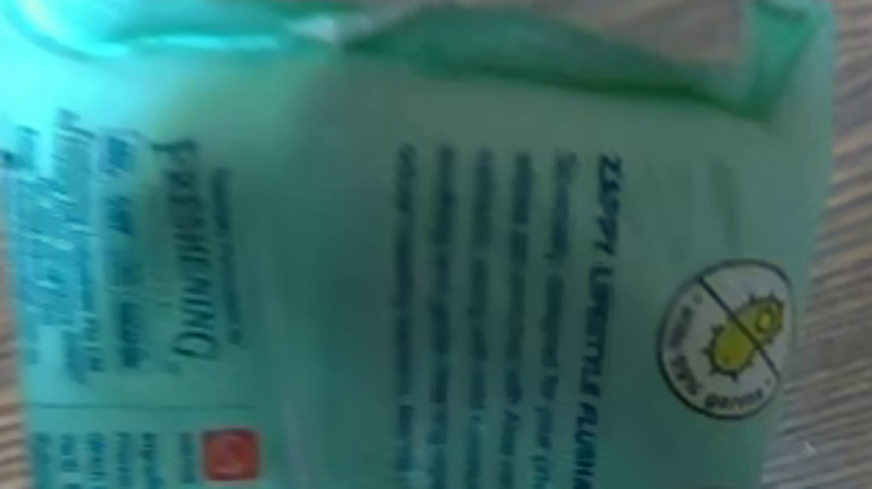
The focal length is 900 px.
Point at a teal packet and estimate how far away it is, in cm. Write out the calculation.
Location: (412, 234)
Opposite edges: (15, 310), (792, 344)
Apparent span = √((792 - 15)² + (344 - 310)²) = 778 px
True span ≈ 6.6 cm
Depth = focal length × true span / apparent span = 900 × 6.6 / 778 = 7.6 cm
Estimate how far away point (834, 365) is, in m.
0.18
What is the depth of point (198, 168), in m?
0.07
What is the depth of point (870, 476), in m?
0.19
